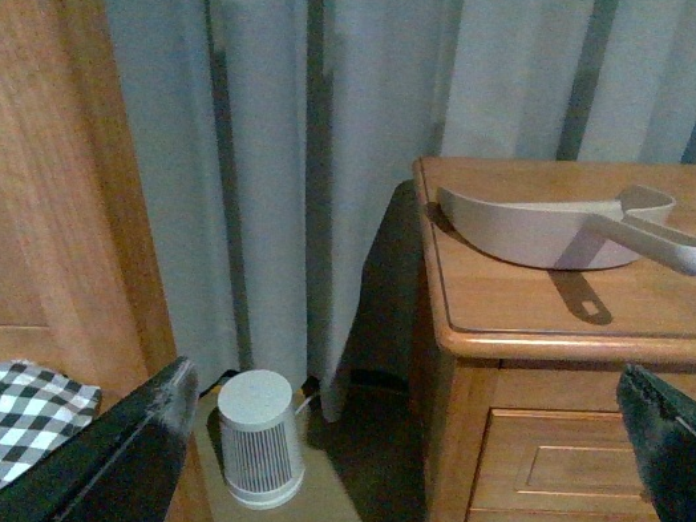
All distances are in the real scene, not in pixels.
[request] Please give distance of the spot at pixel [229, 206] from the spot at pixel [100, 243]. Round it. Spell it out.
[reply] fifty-seven centimetres
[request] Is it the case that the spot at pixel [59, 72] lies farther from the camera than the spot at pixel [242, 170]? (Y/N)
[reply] N
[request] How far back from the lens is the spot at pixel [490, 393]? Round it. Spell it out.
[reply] forty-six centimetres
